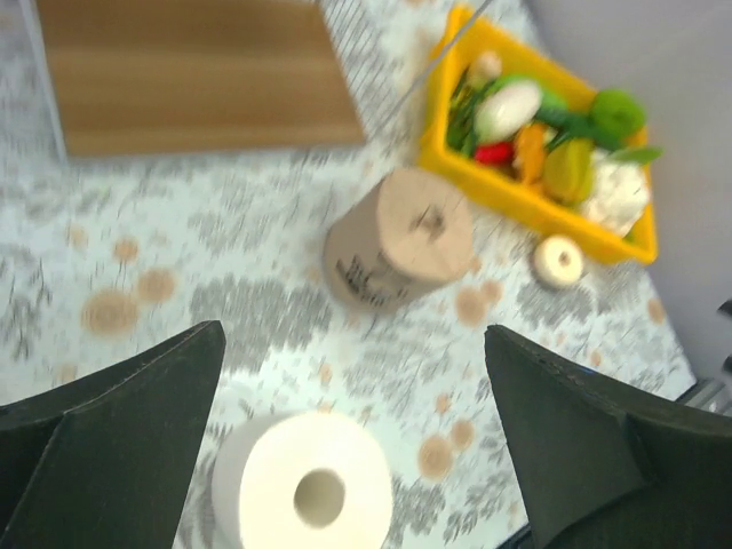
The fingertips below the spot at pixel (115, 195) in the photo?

Yes.

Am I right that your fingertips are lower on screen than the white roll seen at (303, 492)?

No.

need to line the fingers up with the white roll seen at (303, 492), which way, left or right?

To center on the white roll seen at (303, 492), the arm must translate left.

